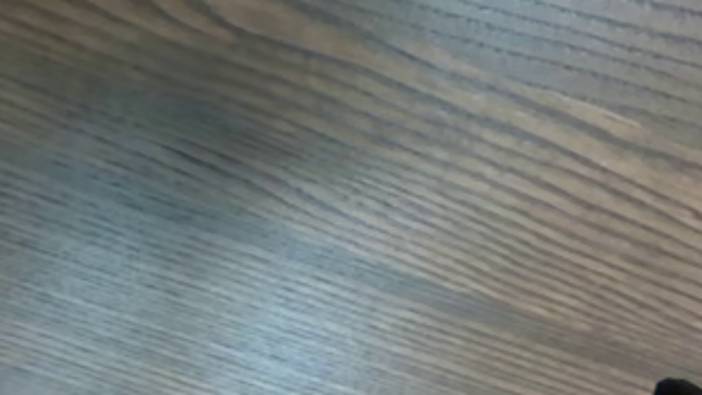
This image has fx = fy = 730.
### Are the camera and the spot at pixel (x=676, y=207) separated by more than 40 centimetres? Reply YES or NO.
NO

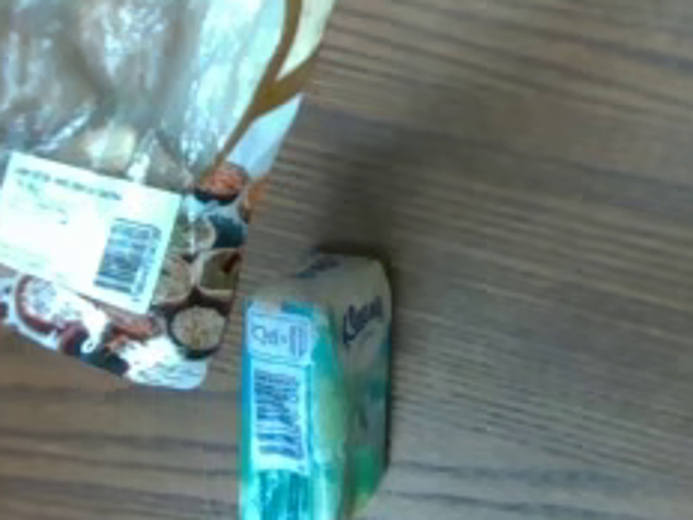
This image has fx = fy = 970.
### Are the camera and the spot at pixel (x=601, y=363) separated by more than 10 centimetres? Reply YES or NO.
YES

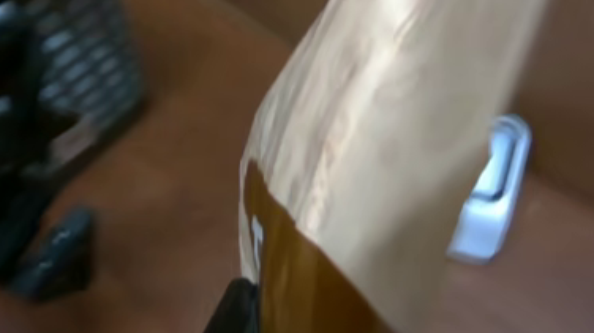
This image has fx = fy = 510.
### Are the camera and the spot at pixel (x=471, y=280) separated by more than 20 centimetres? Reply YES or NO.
YES

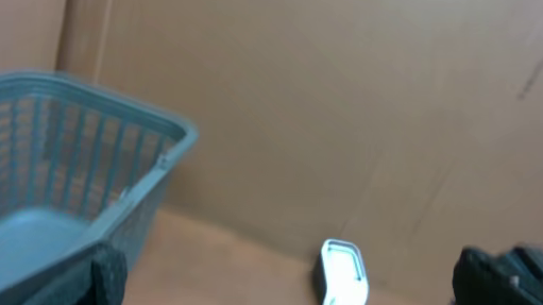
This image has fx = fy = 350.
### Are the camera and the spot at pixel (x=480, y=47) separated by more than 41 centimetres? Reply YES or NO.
YES

